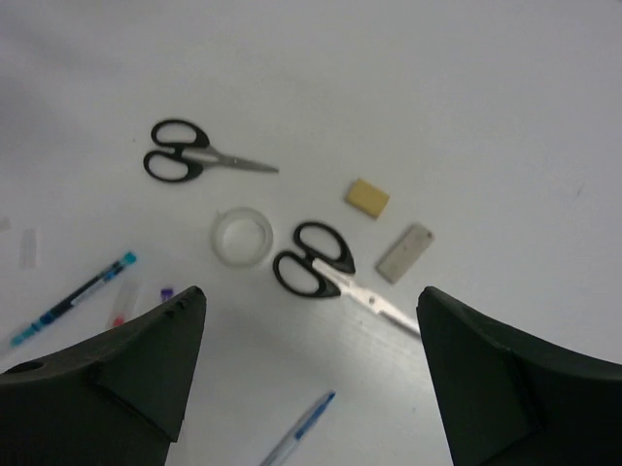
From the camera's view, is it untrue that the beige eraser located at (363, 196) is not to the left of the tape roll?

no

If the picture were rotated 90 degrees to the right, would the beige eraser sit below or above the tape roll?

below

